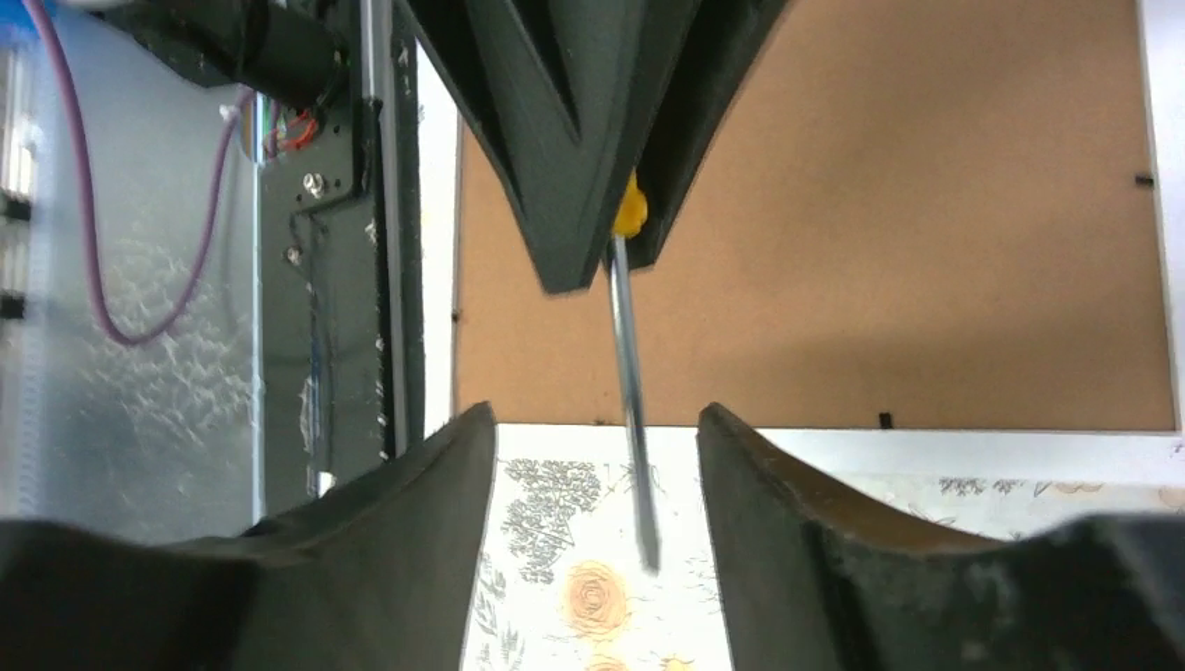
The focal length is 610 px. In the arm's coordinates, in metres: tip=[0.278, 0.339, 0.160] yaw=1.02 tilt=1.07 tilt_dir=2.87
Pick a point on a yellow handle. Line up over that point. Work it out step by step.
Yellow handle: at (630, 215)
Going straight down, the gripper lands at: (735, 417)
Offset right in the picture ≈ 0.018 m, ignoring height (the point only appears left of the landing spot because of the viewpoint)
Offset up in the picture ≈ 0.043 m
Picture right, in the arm's axes = (cos(yaw), sin(yaw)) = (cos(1.02), sin(1.02)) = (0.523, 0.852)
Picture up, in the arm's axes = (-sin(yaw), cos(yaw)) = (-0.852, 0.523)
Move = offset right · picture right + offset up · picture up = 0.018 · (0.523, 0.852) + 0.043 · (-0.852, 0.523) = (-0.027, 0.038) m
Target = tip + move = (0.278, 0.339) + (-0.027, 0.038) = (0.251, 0.377) m
Length of the move = √((-0.027)² + 0.038²) = 0.047 m
Already lined up (within 0.02 m)? 0.047 ≥ 0.02, so no
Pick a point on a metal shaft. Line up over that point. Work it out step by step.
Metal shaft: at (619, 262)
Going straight down, the gripper lands at: (735, 417)
Offset right in the picture ≈ 0.012 m, ignoring height (the point only appears left of the landing spot because of the viewpoint)
Offset up in the picture ≈ 0.036 m
Picture right, in the arm's axes = (cos(yaw), sin(yaw)) = (cos(1.02), sin(1.02)) = (0.523, 0.852)
Picture up, in the arm's axes = (-sin(yaw), cos(yaw)) = (-0.852, 0.523)
Move = offset right · picture right + offset up · picture up = 0.012 · (0.523, 0.852) + 0.036 · (-0.852, 0.523) = (-0.024, 0.029) m
Target = tip + move = (0.278, 0.339) + (-0.024, 0.029) = (0.254, 0.368) m
Length of the move = √((-0.024)² + 0.029²) = 0.038 m
Already lined up (within 0.02 m)? 0.038 ≥ 0.02, so no
